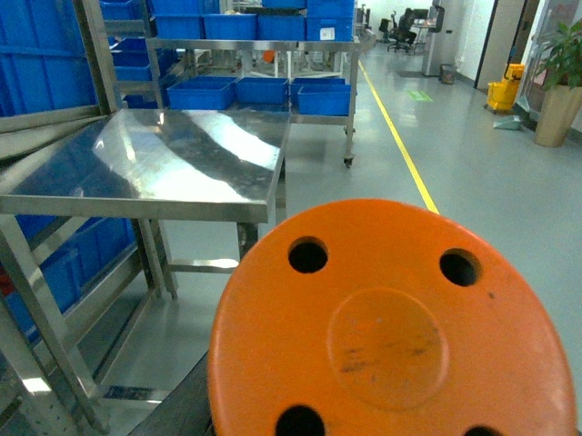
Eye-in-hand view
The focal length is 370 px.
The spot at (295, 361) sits 67 millimeters from the camera.
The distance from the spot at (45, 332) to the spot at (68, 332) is 49 millimeters.
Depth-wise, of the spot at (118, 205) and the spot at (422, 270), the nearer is the spot at (422, 270).
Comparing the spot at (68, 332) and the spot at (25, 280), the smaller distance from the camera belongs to the spot at (25, 280).
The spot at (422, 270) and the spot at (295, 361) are 32 millimeters apart.
